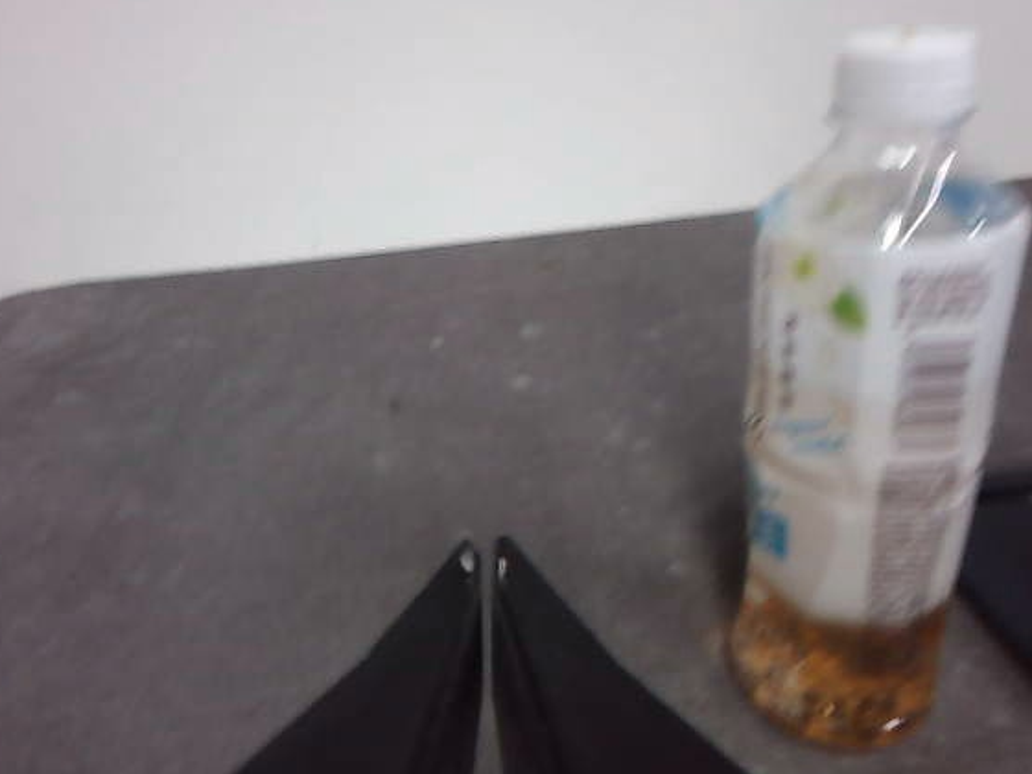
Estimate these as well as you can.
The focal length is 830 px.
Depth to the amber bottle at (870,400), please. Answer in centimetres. Approximately 21.1 centimetres
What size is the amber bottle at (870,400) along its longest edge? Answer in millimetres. Approximately 208 millimetres
